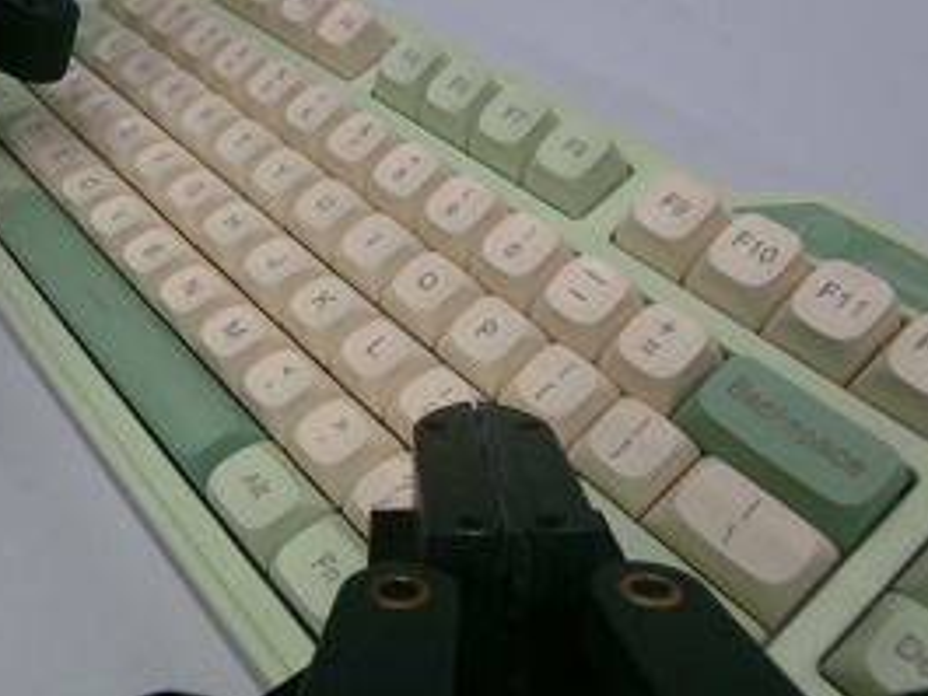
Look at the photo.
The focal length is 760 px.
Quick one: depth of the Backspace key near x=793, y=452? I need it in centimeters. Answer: The camera is 12.9 cm from the Backspace key near x=793, y=452.
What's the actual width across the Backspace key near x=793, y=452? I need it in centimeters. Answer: 1.8 cm wide.
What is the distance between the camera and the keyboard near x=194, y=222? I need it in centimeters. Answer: Somewhere near 19.3 cm.
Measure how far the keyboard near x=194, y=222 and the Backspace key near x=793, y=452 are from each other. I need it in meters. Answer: Looks like 0.147 m.
